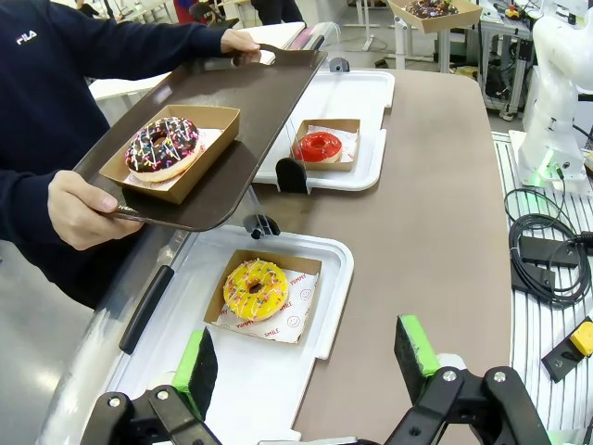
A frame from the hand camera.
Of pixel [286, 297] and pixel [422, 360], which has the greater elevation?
pixel [422, 360]

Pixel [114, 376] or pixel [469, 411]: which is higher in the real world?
pixel [469, 411]

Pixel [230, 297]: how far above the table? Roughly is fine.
0.04 m

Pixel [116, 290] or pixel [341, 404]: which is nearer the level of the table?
pixel [341, 404]

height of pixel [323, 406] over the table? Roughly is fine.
0.00 m

